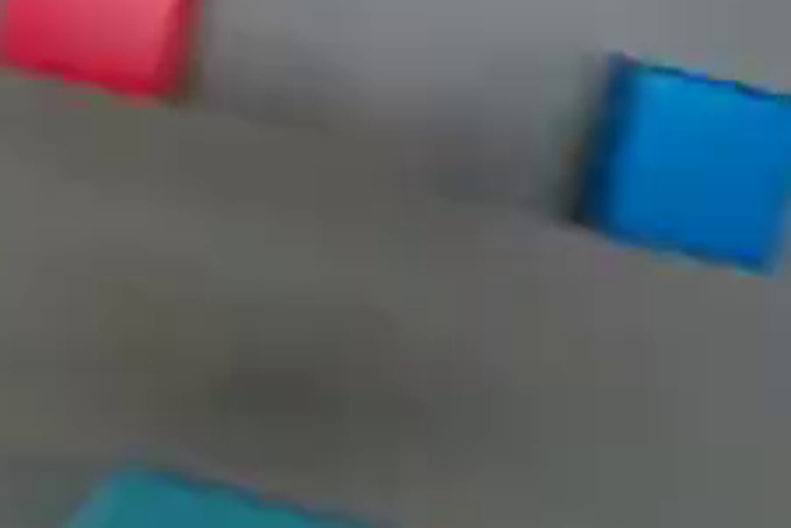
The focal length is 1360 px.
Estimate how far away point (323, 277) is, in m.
0.435
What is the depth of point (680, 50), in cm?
41.6
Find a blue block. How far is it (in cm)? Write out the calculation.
Location: (691, 152)
Edge pixels: (674, 248), (715, 78)
Size in the image = √((715 - 674)² + (248 - 78)²) = 175 px
Real size ≈ 4.8 cm
Depth = focal length · real size / size in the image = 1360 · 4.8 / 175 = 37.3 cm
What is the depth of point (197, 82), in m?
0.426
